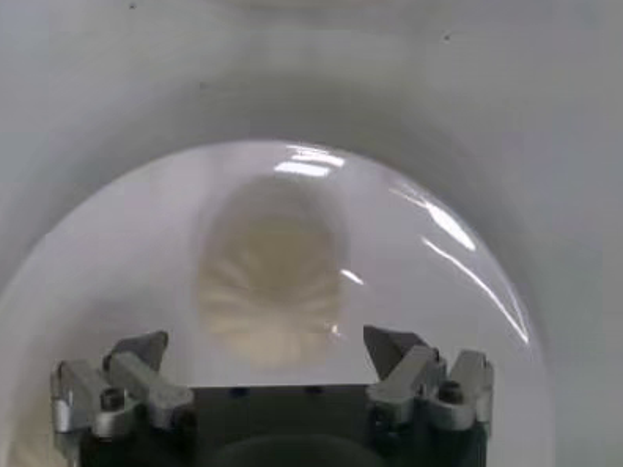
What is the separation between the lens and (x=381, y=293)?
309mm

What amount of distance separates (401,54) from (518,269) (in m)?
0.151

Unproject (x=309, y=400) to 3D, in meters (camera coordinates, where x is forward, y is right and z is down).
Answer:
(0.162, -0.001, 0.052)

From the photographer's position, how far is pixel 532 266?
0.337 m

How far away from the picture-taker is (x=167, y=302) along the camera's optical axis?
285mm

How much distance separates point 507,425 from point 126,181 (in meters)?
0.255

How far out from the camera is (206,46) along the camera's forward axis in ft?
0.988

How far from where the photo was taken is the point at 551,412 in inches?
12.20

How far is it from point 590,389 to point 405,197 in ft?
0.572

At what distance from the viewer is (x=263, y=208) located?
0.952 ft

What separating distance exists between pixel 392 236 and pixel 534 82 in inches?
5.49

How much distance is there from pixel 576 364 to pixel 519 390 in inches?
2.16

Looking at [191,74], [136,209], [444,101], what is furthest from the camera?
[444,101]

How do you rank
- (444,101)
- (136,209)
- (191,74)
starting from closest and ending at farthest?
(136,209) → (191,74) → (444,101)

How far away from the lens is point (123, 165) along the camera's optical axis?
0.950ft

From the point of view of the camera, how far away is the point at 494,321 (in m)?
0.310

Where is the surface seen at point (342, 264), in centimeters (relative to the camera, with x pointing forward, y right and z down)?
(30.4, 1.7, 1.8)

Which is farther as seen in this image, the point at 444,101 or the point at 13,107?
the point at 444,101

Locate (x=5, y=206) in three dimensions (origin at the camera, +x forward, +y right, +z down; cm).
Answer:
(27.6, -17.4, -1.5)

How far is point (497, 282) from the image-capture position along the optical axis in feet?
1.001

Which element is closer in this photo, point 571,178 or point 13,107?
point 13,107

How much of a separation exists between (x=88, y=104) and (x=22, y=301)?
11.7 cm
